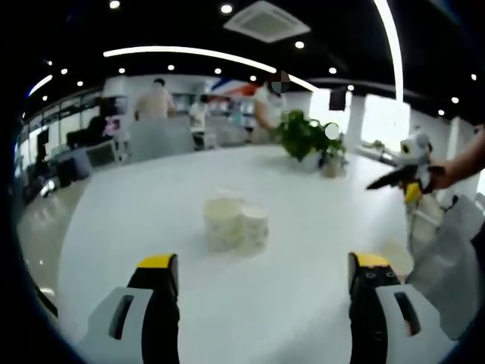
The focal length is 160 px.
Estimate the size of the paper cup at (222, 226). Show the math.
Real size ≈ 10.5 cm
Edge pixels: (221, 197), (224, 250)
Size in pixels = √((224 - 221)² + (250 - 197)²) = 53 px
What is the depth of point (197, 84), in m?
4.17
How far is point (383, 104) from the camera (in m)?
3.52
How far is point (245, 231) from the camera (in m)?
0.28
